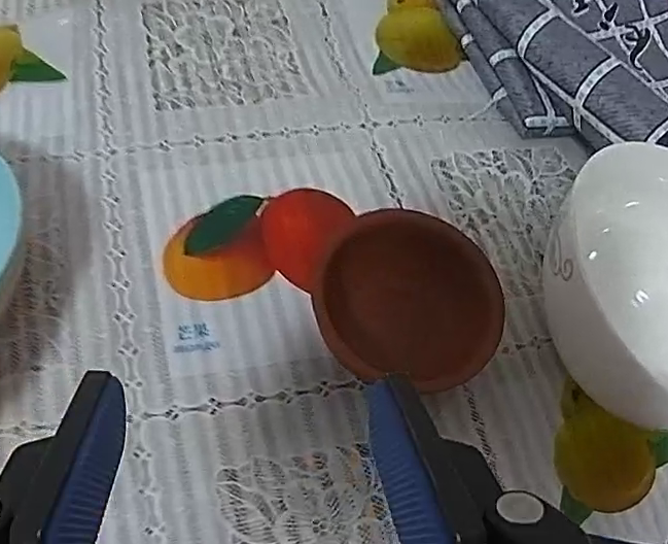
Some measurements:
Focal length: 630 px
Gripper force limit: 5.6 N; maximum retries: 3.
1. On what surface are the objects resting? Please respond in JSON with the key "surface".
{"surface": "tablecloth with fruit and lace patterns"}
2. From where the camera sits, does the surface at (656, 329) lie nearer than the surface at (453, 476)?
nope
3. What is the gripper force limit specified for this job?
5.6 N
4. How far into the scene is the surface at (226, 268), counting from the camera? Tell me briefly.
Roughly 24.6 centimeters.
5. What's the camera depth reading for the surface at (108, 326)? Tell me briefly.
It's 22.4 centimeters away.
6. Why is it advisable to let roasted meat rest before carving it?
Resting helps the meat retain its juices when it is carved.
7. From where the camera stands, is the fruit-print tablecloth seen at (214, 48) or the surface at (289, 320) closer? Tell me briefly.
That would be the surface at (289, 320).
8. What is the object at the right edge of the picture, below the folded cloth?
A white bowl
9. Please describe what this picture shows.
A gripper with two blue-padded fingers is positioned over a patterned tablecloth, near a small brown bowl, a white bowl, a partly visible light blue object and a folded grey cloth.
